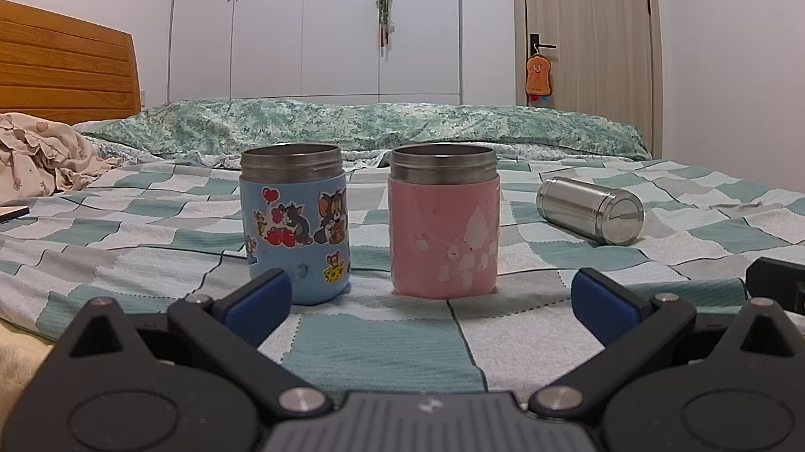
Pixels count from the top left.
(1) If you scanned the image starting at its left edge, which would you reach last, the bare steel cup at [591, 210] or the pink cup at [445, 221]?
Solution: the bare steel cup
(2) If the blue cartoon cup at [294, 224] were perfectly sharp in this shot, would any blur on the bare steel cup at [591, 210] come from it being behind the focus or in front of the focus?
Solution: behind the focus
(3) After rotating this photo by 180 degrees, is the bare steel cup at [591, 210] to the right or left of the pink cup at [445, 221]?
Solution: left
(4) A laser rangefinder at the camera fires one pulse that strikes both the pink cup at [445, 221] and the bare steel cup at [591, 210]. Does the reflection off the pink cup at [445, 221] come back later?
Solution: no
